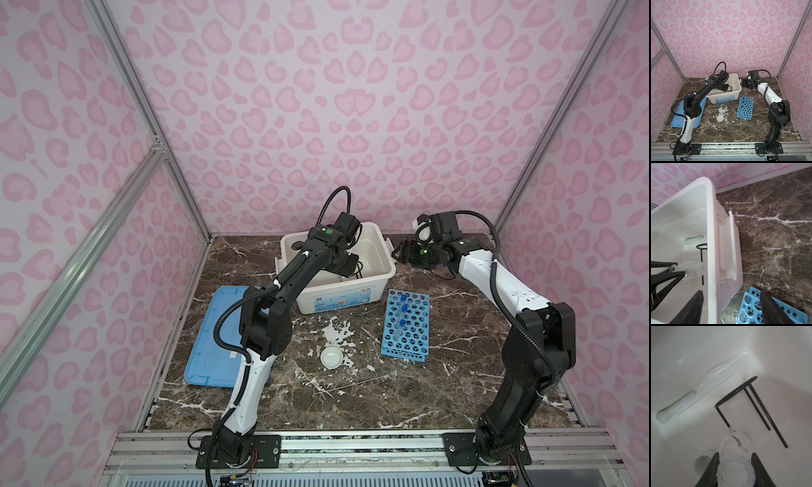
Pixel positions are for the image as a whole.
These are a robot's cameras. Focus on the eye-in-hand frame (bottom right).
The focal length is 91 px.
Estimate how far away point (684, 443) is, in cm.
21.7
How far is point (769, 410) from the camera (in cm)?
21.2
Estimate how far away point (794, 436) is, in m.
0.21
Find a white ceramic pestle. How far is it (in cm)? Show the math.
Pixel: (675, 405)
Edges: (657, 420), (695, 396)
Size in pixels = √((695 - 657)² + (420 - 396)²) = 45 px
True size ≈ 9.6 cm
Distance = focal length · true size / size in pixels = 91 · 9.6 / 45 = 19.4 cm
